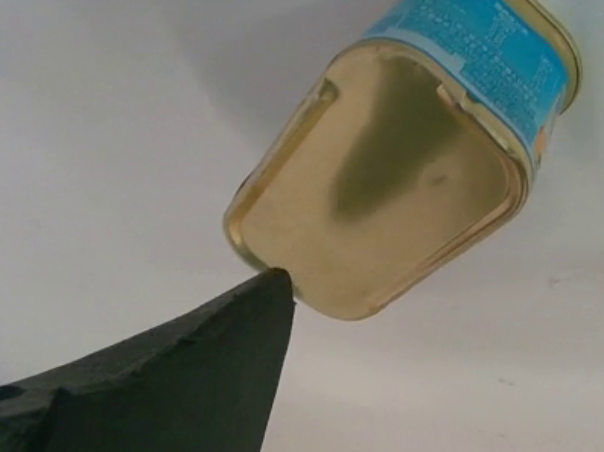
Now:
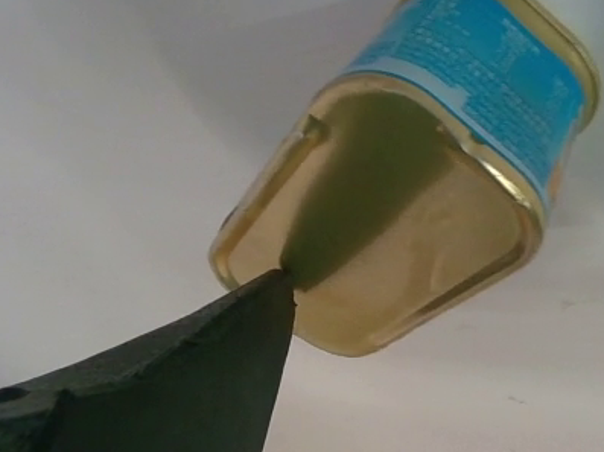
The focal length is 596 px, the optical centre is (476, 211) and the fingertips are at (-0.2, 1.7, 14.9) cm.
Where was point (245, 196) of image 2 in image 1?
[260, 162]
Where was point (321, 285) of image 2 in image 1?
[326, 248]
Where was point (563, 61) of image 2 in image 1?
[549, 43]
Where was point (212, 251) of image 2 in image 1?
[226, 217]
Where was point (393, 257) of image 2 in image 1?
[393, 217]
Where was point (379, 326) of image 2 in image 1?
[379, 287]
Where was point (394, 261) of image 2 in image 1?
[395, 220]
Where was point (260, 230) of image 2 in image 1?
[274, 193]
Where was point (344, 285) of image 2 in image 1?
[347, 248]
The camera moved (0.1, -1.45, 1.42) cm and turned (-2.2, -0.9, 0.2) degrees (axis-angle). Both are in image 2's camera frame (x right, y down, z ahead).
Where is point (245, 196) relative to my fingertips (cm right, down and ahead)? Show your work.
In image 1: (260, 162)
Lens distortion: small
With the camera's turn undone = (260, 162) rotated by (2.2, 0.9, -0.2) degrees = (270, 140)
Disparity in y = 140 - 196 = -56 px
Pixels from centre = 140 - 211 = -71 px
Depth = (focal length * move down - pixels from centre * move ahead) / disparity = (596 * (-1.45) - (-71) * 1.42) / (-56) = (-864.2 - (-100.82)) / (-56) = -763.38 / (-56) = 13.6 cm
Right of the camera = (x - centre x) * depth / focal length = (245 - 476) * 13.6 / 596 = -5.3 cm
Down from the camera = (y - centre y) * depth / focal length = (196 - 211) * 13.6 / 596 = -0.3 cm
Offset = (right, down, depth) - fingertips = (-5.3, -0.3, 13.6) - (-0.2, 1.7, 14.9) = (-5.1, -2.0, -1.3) cm
Would the fingertips close on that exact spot? no
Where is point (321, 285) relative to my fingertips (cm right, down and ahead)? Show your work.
In image 1: (326, 248)
Lens distortion: small
With the camera's turn undone = (326, 248) rotated by (2.2, 0.9, -0.2) degrees = (336, 225)
Disparity in y = 225 - 285 = -60 px
Pixels from centre = 225 - 211 = 14 px
Depth = (focal length * move down - pixels from centre * move ahead) / disparity = (596 * (-1.45) - 14 * 1.42) / (-60) = (-864.2 - 19.88) / (-60) = -884.08 / (-60) = 14.7 cm
Right of the camera = (x - centre x) * depth / focal length = (321 - 476) * 14.7 / 596 = -3.8 cm
Down from the camera = (y - centre y) * depth / focal length = (285 - 211) * 14.7 / 596 = 1.8 cm
Offset = (right, down, depth) - fingertips = (-3.8, 1.8, 14.7) - (-0.2, 1.7, 14.9) = (-3.6, 0.1, -0.2) cm
Would the fingertips close on that exact spot? maybe
